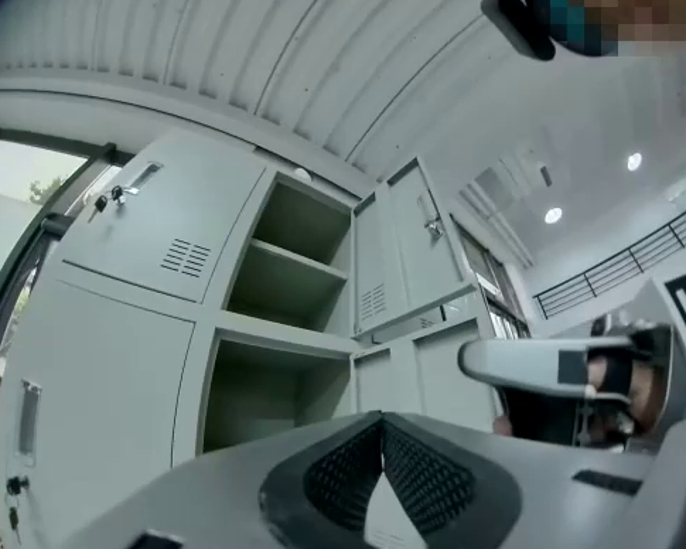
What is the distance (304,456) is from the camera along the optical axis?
5.9cm

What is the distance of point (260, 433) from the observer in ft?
1.77

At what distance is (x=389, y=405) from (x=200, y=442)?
0.930 feet

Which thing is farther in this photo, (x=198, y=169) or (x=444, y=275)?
(x=198, y=169)

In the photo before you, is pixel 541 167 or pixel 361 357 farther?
pixel 541 167

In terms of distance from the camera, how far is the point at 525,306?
13.786 ft

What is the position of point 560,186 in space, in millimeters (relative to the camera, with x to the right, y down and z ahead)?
(4672, -2206, 3195)

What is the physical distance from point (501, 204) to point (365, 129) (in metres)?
4.29

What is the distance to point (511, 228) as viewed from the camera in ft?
13.98

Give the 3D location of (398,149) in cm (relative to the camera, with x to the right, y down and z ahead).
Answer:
(38.6, -96.1, 149.6)

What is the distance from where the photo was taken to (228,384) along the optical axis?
1.895 ft

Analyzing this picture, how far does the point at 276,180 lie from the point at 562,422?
28.07 inches

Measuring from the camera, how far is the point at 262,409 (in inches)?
22.97

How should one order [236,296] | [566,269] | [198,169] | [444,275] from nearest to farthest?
1. [444,275]
2. [198,169]
3. [236,296]
4. [566,269]

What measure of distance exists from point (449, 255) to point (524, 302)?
5.96 meters

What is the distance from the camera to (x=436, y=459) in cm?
5.4

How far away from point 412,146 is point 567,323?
19.372 feet

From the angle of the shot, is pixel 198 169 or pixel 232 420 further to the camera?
pixel 232 420

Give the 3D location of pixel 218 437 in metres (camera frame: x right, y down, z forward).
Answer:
(-0.379, 0.448, 0.478)

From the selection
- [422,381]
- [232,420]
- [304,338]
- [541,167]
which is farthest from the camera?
[541,167]

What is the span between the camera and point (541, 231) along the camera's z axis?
4158mm

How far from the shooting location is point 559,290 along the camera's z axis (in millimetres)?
4032

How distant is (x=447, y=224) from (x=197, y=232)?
449 millimetres
